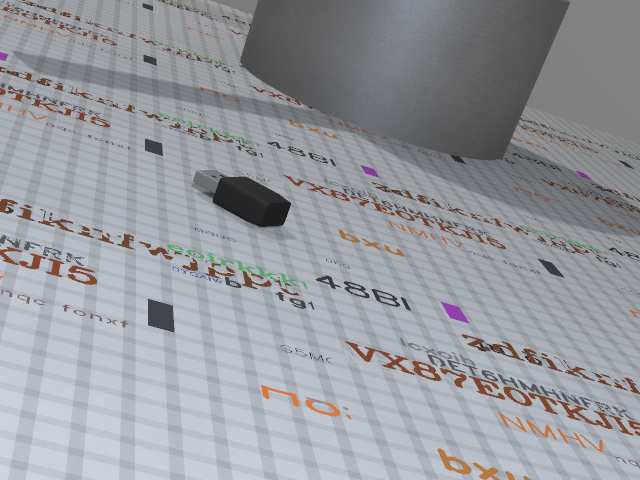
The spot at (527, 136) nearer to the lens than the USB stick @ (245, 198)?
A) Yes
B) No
B
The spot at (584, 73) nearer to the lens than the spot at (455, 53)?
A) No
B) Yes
A
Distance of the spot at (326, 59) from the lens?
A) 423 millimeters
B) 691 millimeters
B
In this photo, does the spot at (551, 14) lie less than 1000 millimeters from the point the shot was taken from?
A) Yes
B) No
A
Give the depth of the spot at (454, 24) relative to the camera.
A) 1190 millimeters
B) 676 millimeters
B
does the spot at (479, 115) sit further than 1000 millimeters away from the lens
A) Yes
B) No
B
